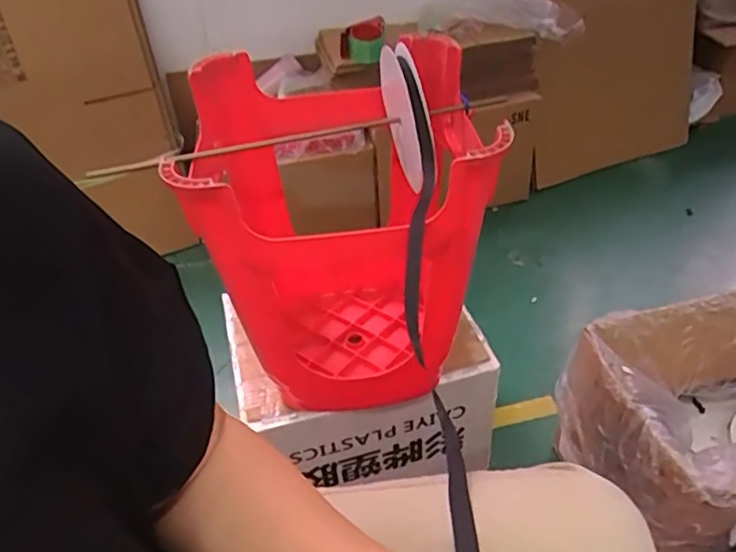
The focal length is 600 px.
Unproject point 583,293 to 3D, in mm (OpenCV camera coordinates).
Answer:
(544, 43, 1523)

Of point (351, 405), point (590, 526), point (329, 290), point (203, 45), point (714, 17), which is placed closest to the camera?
point (590, 526)

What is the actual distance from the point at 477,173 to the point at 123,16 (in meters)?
1.23

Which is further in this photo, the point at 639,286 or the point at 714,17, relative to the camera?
the point at 714,17

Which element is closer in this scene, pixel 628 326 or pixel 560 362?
pixel 628 326

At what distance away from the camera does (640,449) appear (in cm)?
86.1

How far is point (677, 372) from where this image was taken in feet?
3.45

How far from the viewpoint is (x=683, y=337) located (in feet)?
3.33

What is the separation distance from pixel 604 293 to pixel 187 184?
4.078ft

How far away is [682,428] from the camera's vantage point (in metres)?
0.93

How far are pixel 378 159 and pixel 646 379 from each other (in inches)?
36.56

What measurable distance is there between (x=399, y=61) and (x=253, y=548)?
0.59 m

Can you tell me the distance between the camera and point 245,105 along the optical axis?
2.780 feet

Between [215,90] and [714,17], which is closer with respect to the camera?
[215,90]

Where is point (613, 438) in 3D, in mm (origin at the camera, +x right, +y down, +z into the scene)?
(378, 250, 929)

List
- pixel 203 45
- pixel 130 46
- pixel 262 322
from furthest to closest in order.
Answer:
pixel 203 45 > pixel 130 46 > pixel 262 322

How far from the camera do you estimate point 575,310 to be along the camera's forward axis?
1.50m

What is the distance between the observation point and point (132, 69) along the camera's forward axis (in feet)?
4.96

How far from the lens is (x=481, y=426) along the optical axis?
1.02m

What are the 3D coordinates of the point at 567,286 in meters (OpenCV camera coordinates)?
(0.516, 0.026, 1.564)

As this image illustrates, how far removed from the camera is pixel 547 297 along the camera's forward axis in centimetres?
154.3

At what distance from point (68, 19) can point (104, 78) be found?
142 millimetres

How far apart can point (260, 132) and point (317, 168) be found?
101.8cm
